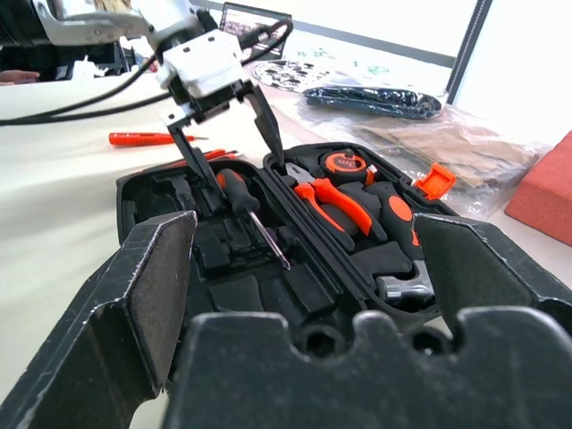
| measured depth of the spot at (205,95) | 26.5 centimeters |
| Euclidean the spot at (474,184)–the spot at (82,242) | 41.9 centimeters |
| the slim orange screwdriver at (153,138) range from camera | 44.9 centimeters |
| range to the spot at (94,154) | 42.0 centimeters |
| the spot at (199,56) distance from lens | 25.7 centimeters |
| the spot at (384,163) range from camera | 40.2 centimeters |
